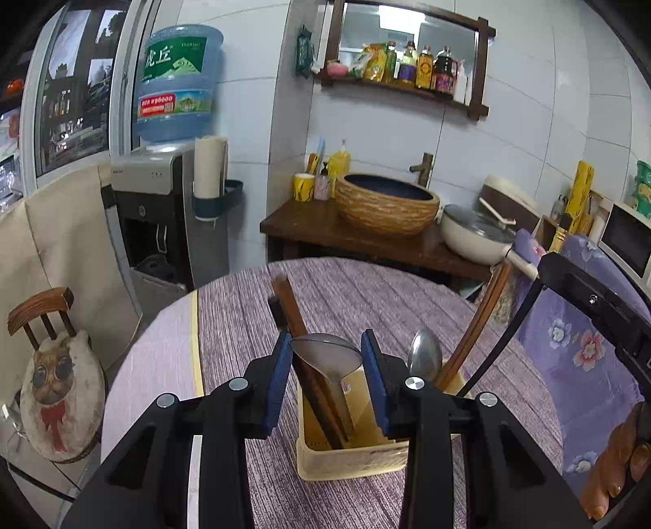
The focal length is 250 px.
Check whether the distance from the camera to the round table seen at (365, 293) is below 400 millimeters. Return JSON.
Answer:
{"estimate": false}
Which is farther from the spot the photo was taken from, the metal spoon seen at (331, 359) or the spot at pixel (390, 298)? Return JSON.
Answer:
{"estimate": "spot at pixel (390, 298)"}
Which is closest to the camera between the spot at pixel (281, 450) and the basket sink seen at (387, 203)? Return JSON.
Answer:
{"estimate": "spot at pixel (281, 450)"}
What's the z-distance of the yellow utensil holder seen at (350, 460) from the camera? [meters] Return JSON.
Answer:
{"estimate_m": 0.148}
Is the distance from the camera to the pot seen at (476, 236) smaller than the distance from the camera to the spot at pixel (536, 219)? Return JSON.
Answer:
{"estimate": true}
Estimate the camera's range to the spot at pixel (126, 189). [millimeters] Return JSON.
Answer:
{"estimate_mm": 546}
